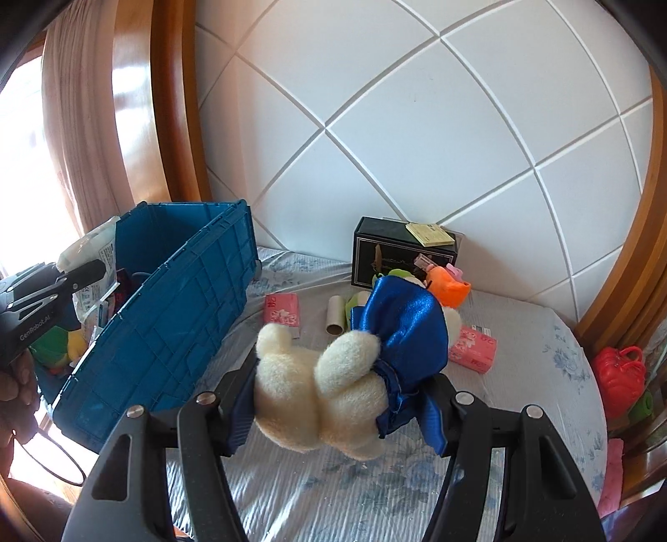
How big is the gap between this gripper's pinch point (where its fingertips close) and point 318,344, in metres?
0.51

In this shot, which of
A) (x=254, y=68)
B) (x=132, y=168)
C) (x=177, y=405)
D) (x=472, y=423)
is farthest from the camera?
(x=132, y=168)

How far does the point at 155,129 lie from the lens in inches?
23.28

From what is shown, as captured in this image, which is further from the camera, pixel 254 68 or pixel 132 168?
pixel 132 168

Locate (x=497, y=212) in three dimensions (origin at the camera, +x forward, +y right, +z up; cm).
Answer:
(61.3, 47.8, 20.3)

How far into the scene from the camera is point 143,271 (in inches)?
24.93

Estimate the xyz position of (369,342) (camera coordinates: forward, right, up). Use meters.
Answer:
(0.087, 0.012, -0.021)

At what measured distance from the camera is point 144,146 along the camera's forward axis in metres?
0.65

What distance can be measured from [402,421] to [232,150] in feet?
3.02

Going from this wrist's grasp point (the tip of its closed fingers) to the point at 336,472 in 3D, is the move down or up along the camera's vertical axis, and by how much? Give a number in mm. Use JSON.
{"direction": "down", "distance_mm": 318}

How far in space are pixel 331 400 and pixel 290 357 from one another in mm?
25

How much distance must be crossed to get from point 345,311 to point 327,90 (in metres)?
0.60

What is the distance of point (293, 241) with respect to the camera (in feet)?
3.03

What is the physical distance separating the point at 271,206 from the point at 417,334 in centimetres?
85.6

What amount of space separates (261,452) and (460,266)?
76.4 cm

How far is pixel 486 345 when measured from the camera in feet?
1.73

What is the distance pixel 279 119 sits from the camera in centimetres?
64.8

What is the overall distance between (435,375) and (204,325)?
45.7 cm

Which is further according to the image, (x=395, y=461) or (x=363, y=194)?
(x=363, y=194)

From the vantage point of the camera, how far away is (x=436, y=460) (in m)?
0.39

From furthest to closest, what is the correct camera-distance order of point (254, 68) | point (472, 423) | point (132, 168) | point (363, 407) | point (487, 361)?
point (132, 168), point (254, 68), point (487, 361), point (363, 407), point (472, 423)

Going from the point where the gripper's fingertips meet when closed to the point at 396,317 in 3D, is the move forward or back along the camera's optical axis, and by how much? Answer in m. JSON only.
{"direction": "back", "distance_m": 0.034}

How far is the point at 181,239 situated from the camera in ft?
2.15

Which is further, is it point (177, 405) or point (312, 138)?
point (312, 138)

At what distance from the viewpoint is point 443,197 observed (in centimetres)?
65.3

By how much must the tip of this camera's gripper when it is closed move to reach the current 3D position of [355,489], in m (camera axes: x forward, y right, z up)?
(0.225, 0.039, -0.341)

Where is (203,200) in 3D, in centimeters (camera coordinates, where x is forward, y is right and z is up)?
(80.3, -46.7, 29.5)
